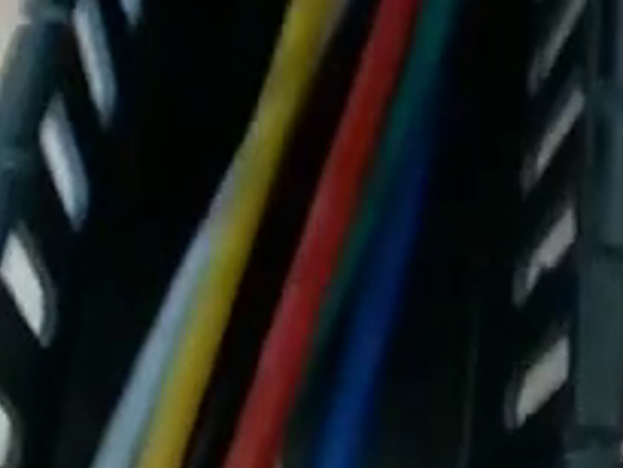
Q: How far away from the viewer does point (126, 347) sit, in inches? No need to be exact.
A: About 5 in
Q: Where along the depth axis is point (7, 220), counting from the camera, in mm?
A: About 90 mm
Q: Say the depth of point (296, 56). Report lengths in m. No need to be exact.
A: About 0.13 m
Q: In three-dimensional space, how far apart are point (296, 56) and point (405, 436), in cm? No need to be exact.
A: About 5 cm
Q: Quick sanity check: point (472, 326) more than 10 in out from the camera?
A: No
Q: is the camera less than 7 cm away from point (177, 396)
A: No
